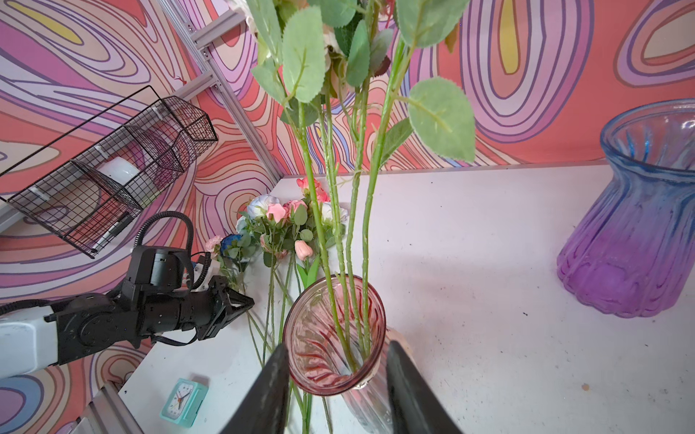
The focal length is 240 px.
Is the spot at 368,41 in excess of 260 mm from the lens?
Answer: no
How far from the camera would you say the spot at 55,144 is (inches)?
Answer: 19.7 in
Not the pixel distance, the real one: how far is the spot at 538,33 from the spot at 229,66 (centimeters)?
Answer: 73.7 cm
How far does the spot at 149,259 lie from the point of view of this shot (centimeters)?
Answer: 34.2 cm
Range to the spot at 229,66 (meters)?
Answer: 0.724 m
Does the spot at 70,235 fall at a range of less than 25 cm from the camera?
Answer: no
